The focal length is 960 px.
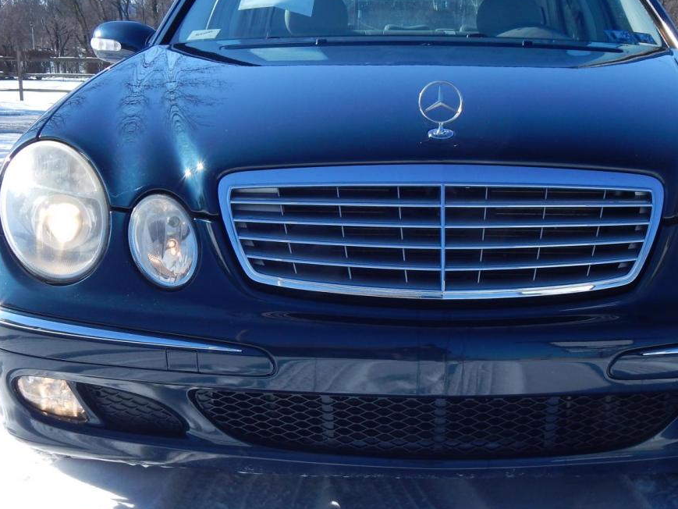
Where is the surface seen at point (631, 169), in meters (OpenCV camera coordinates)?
(0.59, -0.17, 1.91)

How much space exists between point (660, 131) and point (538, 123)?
0.27m

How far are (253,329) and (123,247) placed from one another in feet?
1.06

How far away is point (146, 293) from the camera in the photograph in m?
1.90

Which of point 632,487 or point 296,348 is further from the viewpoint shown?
point 632,487

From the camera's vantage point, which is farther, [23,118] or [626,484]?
[23,118]

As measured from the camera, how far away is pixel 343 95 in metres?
2.18

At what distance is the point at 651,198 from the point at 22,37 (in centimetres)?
6903

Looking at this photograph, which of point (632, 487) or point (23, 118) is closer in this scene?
point (632, 487)

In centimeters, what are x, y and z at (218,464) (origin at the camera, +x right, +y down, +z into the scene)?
(-24, 43, 194)

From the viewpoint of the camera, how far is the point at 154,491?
7.63ft

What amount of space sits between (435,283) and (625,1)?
1819 mm

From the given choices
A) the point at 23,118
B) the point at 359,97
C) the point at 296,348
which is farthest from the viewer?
the point at 23,118

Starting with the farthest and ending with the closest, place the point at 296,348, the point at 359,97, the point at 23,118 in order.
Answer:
the point at 23,118 → the point at 359,97 → the point at 296,348

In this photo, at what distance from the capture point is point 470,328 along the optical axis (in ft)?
5.90

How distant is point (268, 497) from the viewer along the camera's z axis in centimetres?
232

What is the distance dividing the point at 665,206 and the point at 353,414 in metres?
0.75

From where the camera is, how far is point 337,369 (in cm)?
180

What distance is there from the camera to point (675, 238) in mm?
1877

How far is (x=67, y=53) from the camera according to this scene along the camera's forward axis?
206ft

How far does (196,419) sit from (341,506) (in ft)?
1.75

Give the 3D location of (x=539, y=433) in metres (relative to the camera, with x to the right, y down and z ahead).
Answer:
(0.40, 0.36, 1.86)

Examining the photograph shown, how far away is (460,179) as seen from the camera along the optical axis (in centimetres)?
186
